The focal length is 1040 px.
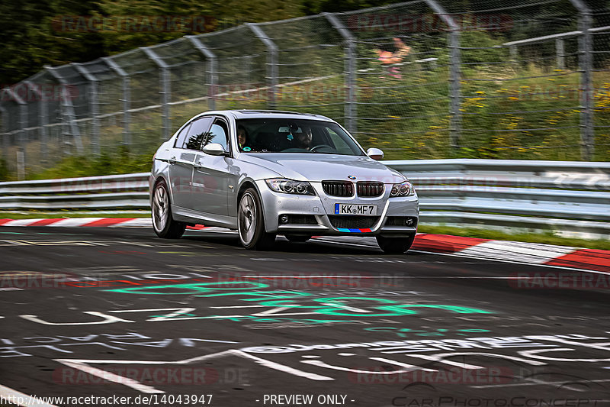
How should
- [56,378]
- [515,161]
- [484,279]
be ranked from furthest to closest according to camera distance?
[515,161] → [484,279] → [56,378]

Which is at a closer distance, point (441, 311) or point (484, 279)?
point (441, 311)

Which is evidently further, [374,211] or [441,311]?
[374,211]

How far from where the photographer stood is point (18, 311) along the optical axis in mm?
6902

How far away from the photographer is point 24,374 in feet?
16.3

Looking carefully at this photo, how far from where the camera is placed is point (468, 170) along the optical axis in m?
13.9

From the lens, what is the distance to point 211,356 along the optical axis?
17.9ft

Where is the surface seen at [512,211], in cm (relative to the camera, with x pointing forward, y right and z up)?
(1302, 261, -10)

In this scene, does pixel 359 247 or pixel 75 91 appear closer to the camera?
pixel 359 247

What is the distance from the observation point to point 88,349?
5.61 metres

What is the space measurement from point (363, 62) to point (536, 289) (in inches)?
352

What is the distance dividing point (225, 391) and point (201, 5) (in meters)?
32.9

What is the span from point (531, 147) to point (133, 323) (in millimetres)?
10702

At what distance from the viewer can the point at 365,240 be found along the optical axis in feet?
43.5

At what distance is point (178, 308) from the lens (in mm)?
7094

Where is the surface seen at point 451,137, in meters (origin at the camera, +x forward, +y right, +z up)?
(15.09, 2.13, 0.96)

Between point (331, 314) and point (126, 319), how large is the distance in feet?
4.44

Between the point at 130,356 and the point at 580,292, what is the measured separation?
4.40 m

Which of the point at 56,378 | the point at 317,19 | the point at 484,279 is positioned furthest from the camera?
the point at 317,19

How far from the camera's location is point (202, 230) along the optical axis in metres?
15.5

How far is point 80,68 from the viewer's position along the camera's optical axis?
23.3m

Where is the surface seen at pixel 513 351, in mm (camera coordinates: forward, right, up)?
(5750, 1158, -821)

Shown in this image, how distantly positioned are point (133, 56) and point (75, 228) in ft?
23.3
